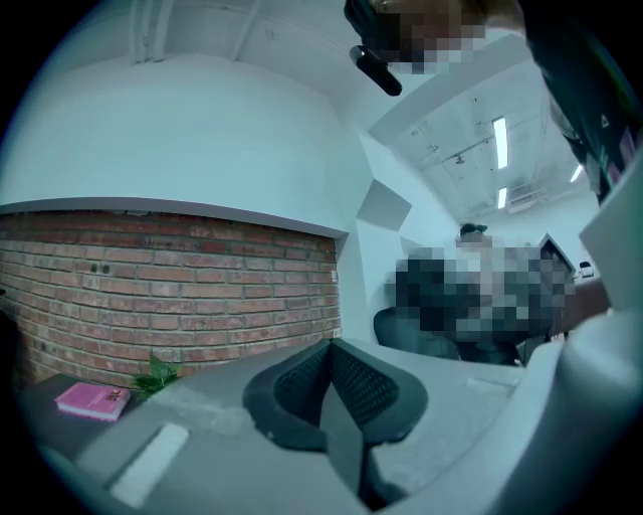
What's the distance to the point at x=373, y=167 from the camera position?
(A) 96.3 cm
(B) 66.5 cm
(B) 66.5 cm
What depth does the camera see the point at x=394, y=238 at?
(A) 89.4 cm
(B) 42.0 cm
(A) 89.4 cm
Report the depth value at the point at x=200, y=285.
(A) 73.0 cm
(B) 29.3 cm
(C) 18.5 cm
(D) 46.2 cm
(D) 46.2 cm
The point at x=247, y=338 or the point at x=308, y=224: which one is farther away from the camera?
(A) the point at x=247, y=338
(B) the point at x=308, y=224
(B) the point at x=308, y=224
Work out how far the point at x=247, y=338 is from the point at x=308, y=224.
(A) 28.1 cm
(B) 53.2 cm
(B) 53.2 cm
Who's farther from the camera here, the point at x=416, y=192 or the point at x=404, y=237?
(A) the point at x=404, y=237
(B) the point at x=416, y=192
(B) the point at x=416, y=192
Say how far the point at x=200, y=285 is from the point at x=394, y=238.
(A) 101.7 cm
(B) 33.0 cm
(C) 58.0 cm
(A) 101.7 cm
